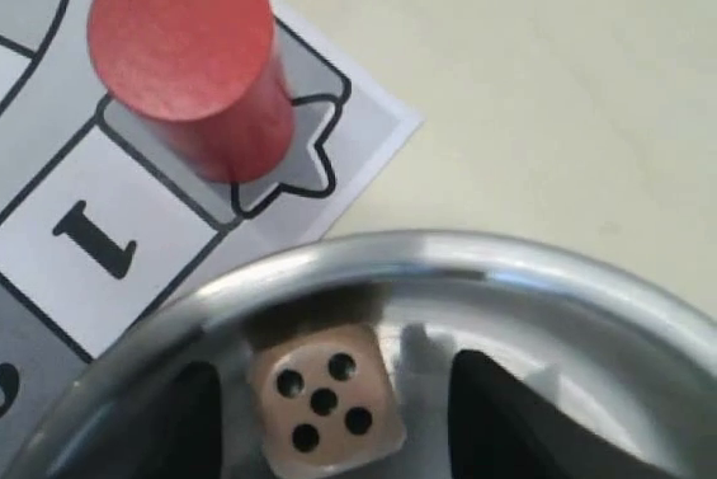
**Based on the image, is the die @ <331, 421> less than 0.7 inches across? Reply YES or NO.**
NO

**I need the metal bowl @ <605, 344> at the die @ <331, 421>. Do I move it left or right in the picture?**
left

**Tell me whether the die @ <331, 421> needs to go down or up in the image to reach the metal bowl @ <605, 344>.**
up

